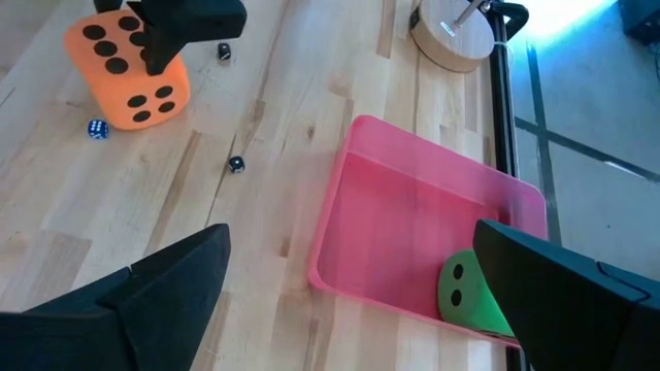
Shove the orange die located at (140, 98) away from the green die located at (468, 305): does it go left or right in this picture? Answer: Left
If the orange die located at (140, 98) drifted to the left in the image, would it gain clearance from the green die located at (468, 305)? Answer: Yes
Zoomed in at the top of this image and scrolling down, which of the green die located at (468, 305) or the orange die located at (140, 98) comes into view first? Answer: The orange die
